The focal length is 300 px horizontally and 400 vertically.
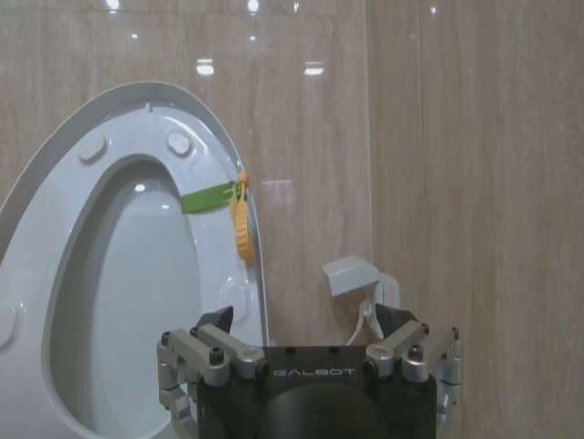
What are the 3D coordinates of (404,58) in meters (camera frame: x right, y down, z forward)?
(0.211, -0.227, 0.558)

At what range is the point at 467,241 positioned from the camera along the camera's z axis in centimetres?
39.6

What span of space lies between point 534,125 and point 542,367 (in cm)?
18.1

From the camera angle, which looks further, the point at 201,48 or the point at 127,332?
the point at 201,48

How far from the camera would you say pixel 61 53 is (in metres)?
0.673

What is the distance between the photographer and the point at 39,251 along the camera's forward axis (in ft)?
1.303

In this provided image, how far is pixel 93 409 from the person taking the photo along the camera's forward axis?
42.1 cm

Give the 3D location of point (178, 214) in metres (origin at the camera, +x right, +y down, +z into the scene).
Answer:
(-0.173, -0.006, 0.460)

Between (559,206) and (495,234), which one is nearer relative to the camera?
(559,206)

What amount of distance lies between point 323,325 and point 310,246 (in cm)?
14.9

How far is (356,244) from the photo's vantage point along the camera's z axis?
734mm

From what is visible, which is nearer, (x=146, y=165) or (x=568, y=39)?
(x=568, y=39)

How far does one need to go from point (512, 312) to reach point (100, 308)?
53.8 centimetres

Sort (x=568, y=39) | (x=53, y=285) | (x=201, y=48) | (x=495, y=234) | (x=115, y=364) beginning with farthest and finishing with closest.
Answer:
(x=201, y=48) → (x=115, y=364) → (x=53, y=285) → (x=495, y=234) → (x=568, y=39)

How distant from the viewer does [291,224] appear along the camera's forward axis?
728 millimetres

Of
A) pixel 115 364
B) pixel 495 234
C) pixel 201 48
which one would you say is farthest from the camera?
pixel 201 48

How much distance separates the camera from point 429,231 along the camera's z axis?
0.485 metres

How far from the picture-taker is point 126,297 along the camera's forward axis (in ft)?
1.458

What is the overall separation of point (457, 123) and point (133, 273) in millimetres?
497

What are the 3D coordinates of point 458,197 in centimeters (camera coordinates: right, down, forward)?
(23.2, -2.3, 41.3)

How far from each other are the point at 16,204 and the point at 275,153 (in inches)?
18.55

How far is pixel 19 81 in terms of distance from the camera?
66.7 centimetres

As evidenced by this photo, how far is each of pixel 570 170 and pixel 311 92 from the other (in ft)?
1.773
